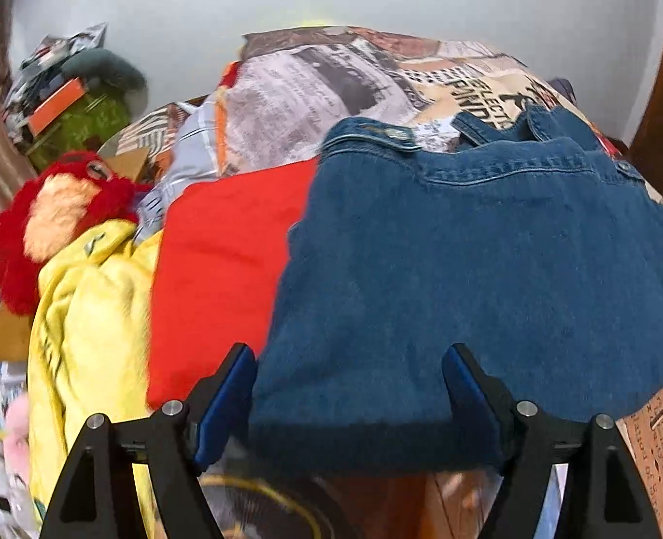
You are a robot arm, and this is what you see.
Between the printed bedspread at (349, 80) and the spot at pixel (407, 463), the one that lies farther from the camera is the printed bedspread at (349, 80).
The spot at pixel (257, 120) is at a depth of 36.1 centimeters.
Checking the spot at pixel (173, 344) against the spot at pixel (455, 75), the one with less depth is the spot at pixel (173, 344).
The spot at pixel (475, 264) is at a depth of 14.7 centimeters.
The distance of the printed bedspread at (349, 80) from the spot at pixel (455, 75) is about 20.4 centimeters.
